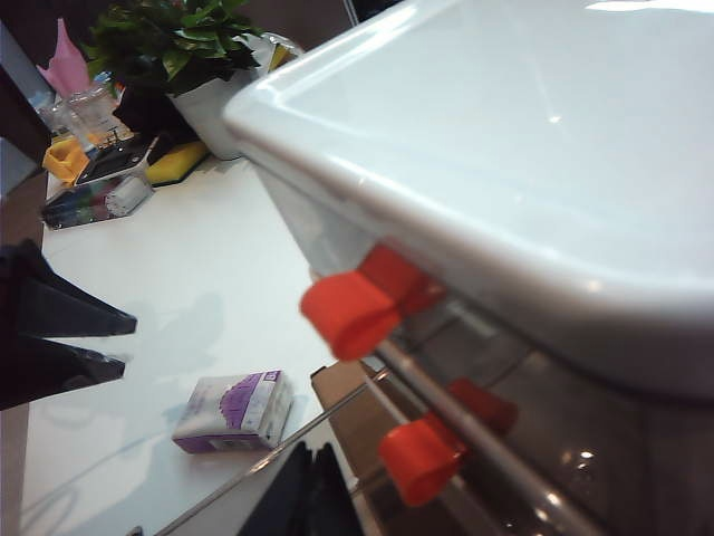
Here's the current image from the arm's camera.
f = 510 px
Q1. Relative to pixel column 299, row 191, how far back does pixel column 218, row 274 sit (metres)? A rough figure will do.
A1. Approx. 0.48 meters

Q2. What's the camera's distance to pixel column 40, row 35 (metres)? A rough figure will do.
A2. Approx. 2.98 meters

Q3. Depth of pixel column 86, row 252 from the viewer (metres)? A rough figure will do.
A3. Approx. 0.78 meters

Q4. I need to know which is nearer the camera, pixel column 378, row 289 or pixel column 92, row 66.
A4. Pixel column 378, row 289

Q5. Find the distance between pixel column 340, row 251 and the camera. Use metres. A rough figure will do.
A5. Approx. 0.11 meters

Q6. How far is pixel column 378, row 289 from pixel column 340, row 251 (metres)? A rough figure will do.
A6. Approx. 0.02 meters

